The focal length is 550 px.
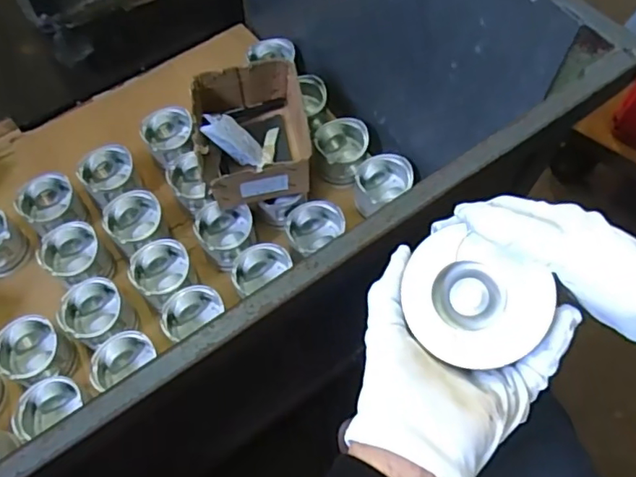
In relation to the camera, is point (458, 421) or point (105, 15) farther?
point (105, 15)

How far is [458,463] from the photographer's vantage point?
30.0cm

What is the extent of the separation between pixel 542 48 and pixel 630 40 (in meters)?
0.09

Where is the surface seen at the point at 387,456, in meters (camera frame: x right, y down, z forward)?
(0.037, 0.119, 0.302)

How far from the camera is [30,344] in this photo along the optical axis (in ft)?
2.66

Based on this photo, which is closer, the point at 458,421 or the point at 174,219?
the point at 458,421

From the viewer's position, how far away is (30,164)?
104.3 centimetres

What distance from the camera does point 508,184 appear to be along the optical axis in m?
0.65

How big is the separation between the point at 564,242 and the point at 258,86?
2.256 feet

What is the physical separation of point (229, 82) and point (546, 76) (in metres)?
0.50

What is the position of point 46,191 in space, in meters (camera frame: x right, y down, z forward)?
(-0.465, -0.081, 0.925)

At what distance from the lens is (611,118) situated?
1144mm

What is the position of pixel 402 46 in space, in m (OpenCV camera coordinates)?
(0.119, -0.271, 0.783)

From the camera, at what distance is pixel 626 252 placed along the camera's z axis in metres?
0.32

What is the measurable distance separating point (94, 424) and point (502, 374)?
271 millimetres

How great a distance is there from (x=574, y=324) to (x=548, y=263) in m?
0.05

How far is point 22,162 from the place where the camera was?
1.03 m

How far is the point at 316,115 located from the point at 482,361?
28.15 inches

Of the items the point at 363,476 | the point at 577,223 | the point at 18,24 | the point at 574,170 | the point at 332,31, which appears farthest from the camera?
the point at 18,24

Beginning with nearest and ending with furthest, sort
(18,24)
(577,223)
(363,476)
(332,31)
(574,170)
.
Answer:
(363,476) < (577,223) < (332,31) < (574,170) < (18,24)

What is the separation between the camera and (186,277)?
84.7 cm

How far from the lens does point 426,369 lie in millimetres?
333

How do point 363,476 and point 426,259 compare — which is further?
point 426,259
